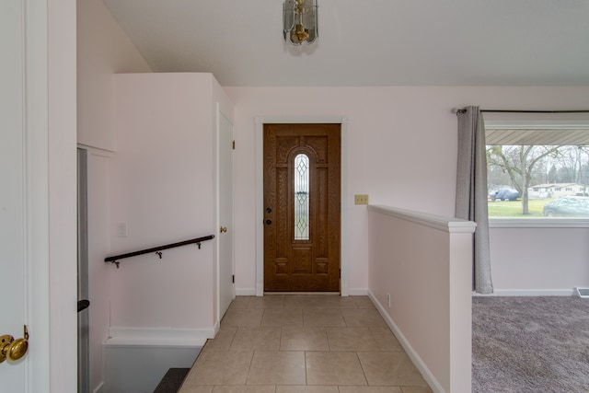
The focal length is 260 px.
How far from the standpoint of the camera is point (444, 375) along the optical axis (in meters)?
1.57

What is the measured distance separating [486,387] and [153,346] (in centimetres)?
261

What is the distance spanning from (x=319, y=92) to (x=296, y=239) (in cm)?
182

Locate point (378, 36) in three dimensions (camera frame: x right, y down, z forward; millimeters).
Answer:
(800, -1521, 2482)

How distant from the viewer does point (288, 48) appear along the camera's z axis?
8.66 ft

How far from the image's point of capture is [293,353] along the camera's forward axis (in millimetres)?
2090

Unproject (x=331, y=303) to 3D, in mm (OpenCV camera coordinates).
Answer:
(428, 1226, 3002)

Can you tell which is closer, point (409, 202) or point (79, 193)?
point (79, 193)

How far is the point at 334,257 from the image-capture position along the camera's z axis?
10.6 feet

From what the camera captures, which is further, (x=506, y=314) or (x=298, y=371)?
(x=506, y=314)

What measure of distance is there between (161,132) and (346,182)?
204 cm

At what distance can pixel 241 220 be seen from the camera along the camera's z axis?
10.5ft

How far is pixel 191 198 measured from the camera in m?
2.35

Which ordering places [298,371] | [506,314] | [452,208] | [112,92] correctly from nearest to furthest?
[298,371] < [112,92] < [506,314] < [452,208]

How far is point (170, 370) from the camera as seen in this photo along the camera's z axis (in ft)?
7.56

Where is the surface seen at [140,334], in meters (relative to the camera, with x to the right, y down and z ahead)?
(-1.38, 1.24, 2.34)

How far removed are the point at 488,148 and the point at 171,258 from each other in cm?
383

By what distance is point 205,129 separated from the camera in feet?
7.62

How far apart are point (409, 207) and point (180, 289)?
2682 millimetres

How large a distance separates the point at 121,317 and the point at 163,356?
52cm

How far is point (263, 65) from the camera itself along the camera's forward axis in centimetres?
284

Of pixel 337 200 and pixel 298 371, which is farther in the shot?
pixel 337 200

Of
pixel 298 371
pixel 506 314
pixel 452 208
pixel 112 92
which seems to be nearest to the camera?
pixel 298 371
